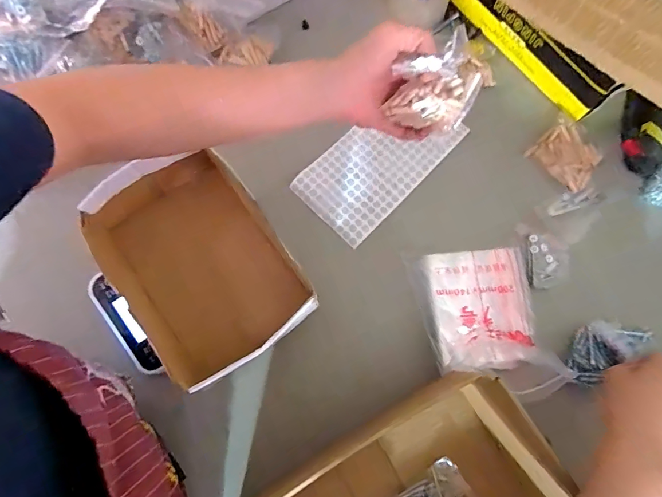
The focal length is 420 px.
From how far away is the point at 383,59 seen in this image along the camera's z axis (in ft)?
1.24

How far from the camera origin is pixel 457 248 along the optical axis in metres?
0.54

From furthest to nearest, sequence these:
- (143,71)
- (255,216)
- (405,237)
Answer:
(405,237), (255,216), (143,71)

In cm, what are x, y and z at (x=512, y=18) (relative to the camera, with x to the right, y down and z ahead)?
(25.1, -31.7, 57.5)

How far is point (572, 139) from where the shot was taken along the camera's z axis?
0.58 meters

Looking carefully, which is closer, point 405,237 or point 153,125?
point 153,125

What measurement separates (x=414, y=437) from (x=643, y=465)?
212 mm

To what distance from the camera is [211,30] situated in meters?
0.55

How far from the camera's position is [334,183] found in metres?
0.56

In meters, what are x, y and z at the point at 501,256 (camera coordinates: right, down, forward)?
(0.217, 0.011, 0.531)

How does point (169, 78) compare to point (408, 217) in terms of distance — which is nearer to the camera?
point (169, 78)

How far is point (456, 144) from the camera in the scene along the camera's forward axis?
58.8 centimetres

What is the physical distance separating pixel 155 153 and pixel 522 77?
1.716 ft

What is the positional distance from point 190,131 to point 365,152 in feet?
0.92

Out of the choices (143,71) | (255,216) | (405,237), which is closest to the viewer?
(143,71)

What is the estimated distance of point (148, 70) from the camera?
0.34m

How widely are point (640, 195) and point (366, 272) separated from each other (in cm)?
39.8

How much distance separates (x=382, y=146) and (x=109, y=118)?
36.1cm

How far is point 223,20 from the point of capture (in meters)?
0.55

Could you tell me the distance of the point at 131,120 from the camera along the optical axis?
1.096ft

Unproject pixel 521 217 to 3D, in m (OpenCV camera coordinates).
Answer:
(0.252, -0.041, 0.550)

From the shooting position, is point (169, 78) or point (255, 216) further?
point (255, 216)

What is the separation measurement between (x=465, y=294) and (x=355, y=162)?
0.23 metres
